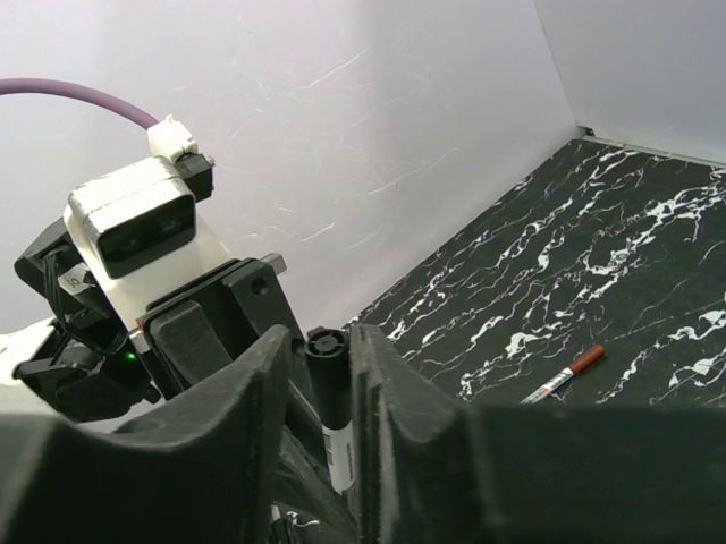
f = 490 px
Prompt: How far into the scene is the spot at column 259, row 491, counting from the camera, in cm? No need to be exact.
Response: 10 cm

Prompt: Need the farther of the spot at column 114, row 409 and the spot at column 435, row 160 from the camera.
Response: the spot at column 435, row 160

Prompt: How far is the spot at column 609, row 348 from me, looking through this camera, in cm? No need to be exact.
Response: 54 cm

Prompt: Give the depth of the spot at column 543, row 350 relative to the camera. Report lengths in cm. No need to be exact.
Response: 58 cm

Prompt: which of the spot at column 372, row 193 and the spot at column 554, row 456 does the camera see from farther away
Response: the spot at column 372, row 193

